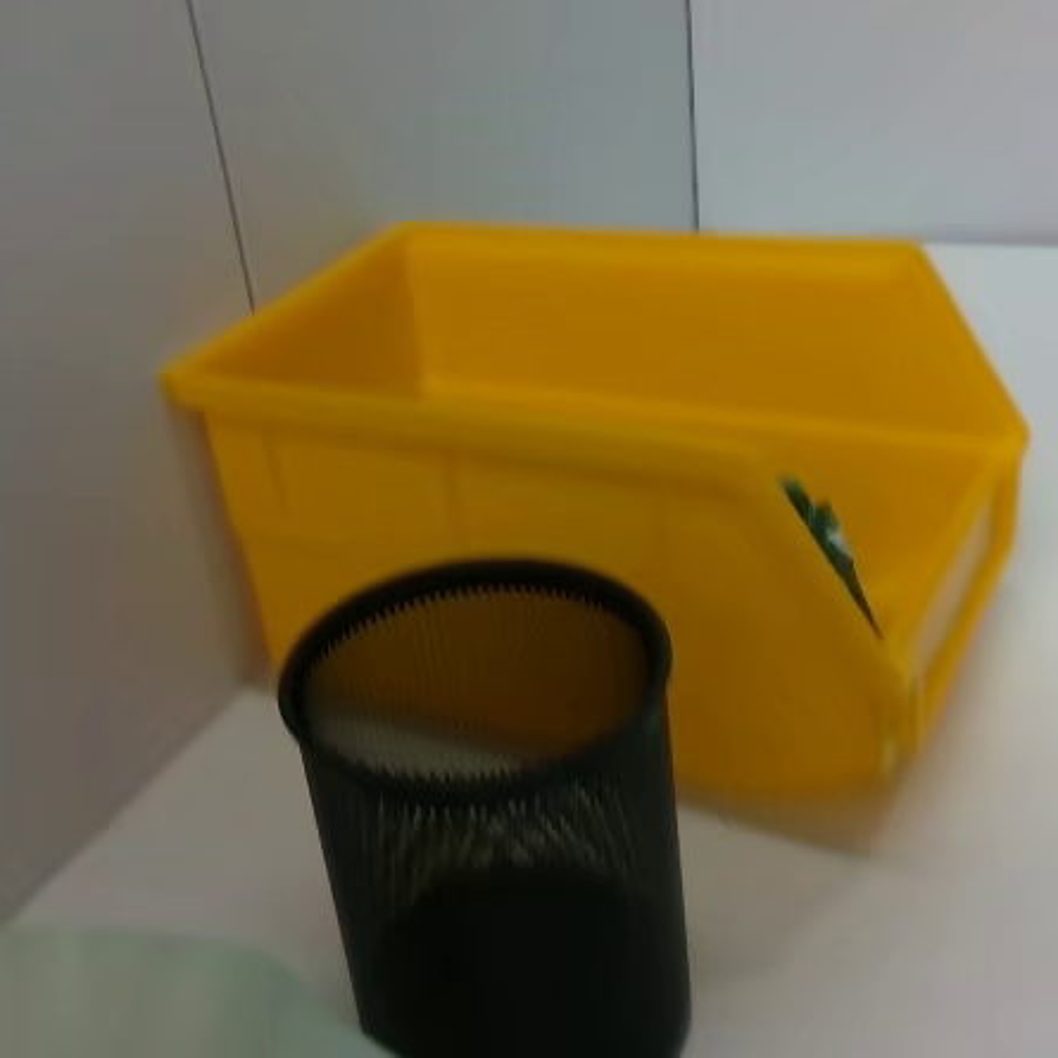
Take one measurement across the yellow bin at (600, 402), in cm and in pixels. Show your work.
Actual size ≈ 23.8 cm
Edges: (224, 496), (1011, 527)
Size in the image = sqrt((1011 - 224)^2 + (527 - 496)^2) = 788 px
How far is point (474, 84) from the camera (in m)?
0.568
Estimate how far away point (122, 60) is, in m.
0.395
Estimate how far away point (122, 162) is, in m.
0.401
